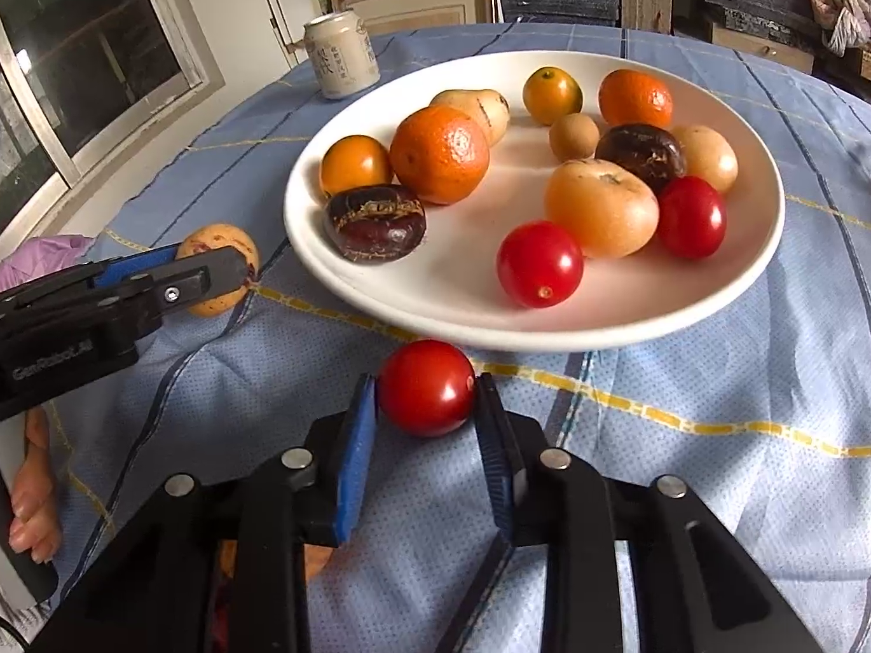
Input: Please tell me whether the red cherry tomato located at (428, 379) or the white plate is farther from the camera.
Output: white plate
Input: Before the grasp: does the dark wrinkled fruit located at (371, 221) fit within a 80 mm grip aperture? Yes or no?
Output: Yes
Input: The dark wrinkled fruit located at (371, 221) — depth? Give it in mm. A rough figure will do. Number only.
Output: 160
